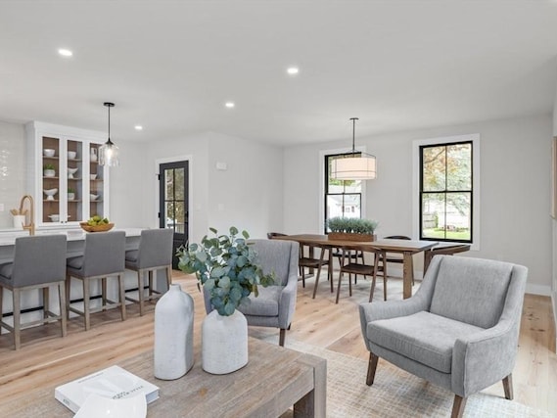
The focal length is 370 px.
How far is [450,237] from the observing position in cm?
595

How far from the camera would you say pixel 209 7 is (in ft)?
7.74

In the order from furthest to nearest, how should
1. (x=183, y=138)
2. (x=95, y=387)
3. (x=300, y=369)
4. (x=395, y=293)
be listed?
1. (x=183, y=138)
2. (x=395, y=293)
3. (x=300, y=369)
4. (x=95, y=387)

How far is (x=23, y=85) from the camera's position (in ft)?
12.4

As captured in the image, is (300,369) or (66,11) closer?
(300,369)

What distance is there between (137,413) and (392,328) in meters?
1.59

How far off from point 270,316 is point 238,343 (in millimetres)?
1417

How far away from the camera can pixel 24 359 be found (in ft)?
9.49

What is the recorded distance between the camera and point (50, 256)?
3237 mm

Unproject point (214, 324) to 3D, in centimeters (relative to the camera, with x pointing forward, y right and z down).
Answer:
(164, -28, 51)

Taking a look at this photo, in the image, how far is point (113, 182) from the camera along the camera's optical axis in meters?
6.70

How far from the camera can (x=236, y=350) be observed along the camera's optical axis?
1.65 meters

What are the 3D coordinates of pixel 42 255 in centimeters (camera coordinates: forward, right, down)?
(318, -206, 41)

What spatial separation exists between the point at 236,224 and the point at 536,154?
463cm

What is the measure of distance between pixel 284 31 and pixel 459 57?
156cm

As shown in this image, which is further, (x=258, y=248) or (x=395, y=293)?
(x=395, y=293)

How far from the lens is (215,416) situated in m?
1.32

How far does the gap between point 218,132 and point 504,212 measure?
4537 mm

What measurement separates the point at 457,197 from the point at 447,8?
4.02 metres

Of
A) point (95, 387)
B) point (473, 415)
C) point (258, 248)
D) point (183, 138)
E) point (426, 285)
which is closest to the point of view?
point (95, 387)

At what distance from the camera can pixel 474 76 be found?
368 centimetres

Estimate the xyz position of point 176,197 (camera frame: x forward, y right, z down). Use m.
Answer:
(6.69, -1.85, -0.21)

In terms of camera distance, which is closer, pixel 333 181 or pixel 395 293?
pixel 395 293
